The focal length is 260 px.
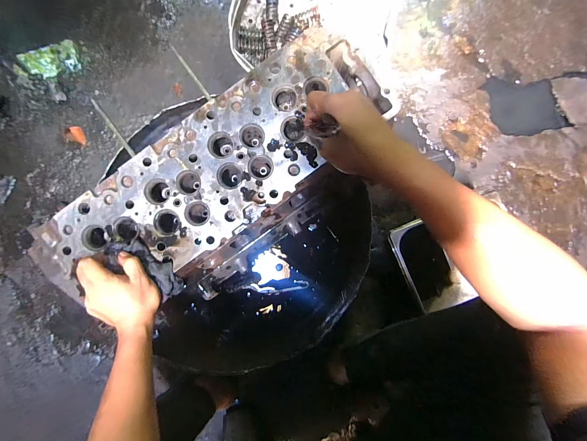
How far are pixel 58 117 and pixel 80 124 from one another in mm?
60

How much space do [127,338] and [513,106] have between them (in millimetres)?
1077

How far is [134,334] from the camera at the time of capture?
37.0 centimetres

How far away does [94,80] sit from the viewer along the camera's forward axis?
2.335ft

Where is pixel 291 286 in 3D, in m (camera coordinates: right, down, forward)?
(-0.006, 0.178, 0.705)

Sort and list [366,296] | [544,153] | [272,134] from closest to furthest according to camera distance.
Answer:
[272,134] → [366,296] → [544,153]

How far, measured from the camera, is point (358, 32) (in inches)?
28.65

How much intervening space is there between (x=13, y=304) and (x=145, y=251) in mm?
627

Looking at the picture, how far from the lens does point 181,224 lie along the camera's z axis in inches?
16.74

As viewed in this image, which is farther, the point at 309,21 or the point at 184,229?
the point at 309,21

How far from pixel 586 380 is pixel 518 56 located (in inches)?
35.69

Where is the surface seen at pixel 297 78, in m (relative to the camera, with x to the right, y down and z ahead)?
(0.007, -0.225, 0.416)

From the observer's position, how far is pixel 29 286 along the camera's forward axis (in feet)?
2.335

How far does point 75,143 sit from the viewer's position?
0.709m

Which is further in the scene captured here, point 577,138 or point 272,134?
point 577,138

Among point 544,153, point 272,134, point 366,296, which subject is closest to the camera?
point 272,134

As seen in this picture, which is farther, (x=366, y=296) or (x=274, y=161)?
(x=366, y=296)

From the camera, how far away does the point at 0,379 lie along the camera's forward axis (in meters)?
0.696

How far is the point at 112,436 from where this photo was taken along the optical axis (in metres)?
0.288

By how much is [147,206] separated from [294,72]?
31.8 cm

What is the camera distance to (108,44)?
0.719 meters

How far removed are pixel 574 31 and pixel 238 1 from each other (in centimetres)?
97.0

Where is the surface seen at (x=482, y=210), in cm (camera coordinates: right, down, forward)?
(18.6, -1.0, 25.8)
